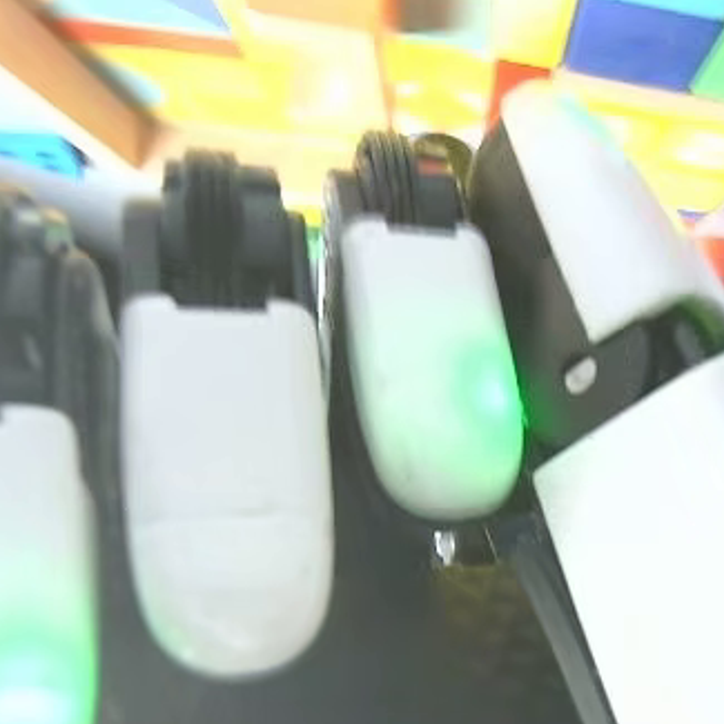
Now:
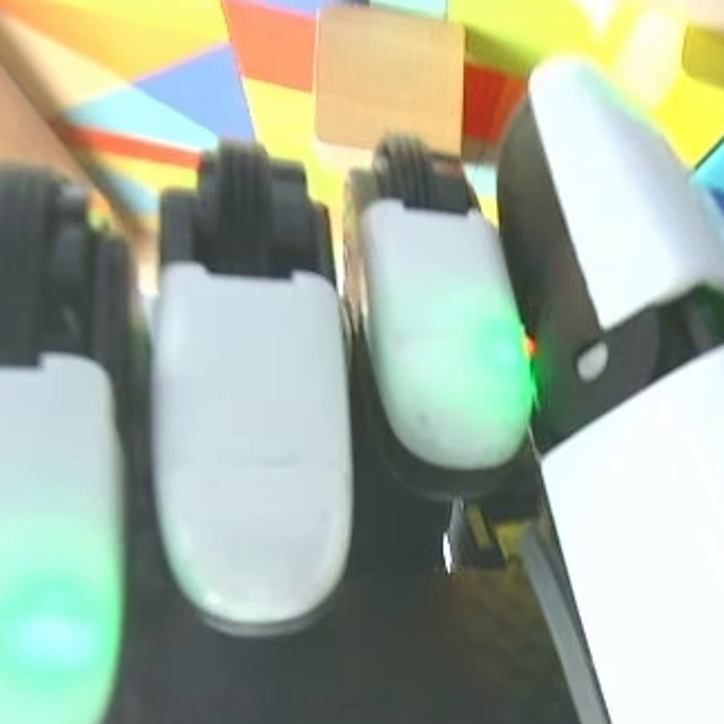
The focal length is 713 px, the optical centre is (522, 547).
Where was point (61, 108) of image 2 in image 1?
[44, 0]
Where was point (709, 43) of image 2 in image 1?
out of view
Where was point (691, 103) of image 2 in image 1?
out of view
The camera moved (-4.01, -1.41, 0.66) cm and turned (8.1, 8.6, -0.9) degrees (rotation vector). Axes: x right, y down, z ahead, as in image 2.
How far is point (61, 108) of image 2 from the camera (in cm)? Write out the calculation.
Same point in image 1: (44, 0)
Lens distortion: too large to triangulate
Estimated depth ≈ 19.0 cm
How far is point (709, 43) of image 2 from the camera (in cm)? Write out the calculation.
Same point in image 1: out of view, so can't triangulate
Estimated depth ≈ 10.8 cm
